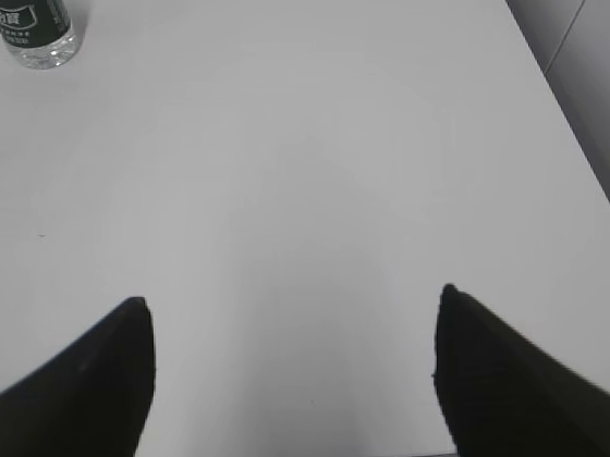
1. Depth order question: does the spot at <373, 336> come after the spot at <607, 11> going away from the camera? Write 1 for yes and 0 for no.
0
2. Depth order question: does the spot at <327, 282> come after the spot at <129, 51> going away from the camera? Write 1 for yes and 0 for no.
0
3. Depth order question: does the spot at <354, 294> come after the spot at <260, 112> going away from the camera? Write 1 for yes and 0 for no.
0
4. Give the depth of the spot at <261, 208> relative to the camera. Give it in centimetres.
The distance from the camera to the spot at <261, 208> comes out to 41 cm.
5. How distant is the spot at <129, 51> from the spot at <607, 11>? Give it in centimetres.
The 3D distance between the spot at <607, 11> and the spot at <129, 51> comes to 43 cm.
6. Let me check the distance from the spot at <260, 112> to the spot at <354, 294>. Give it in centimetres.
distance from the spot at <260, 112> to the spot at <354, 294> is roughly 19 cm
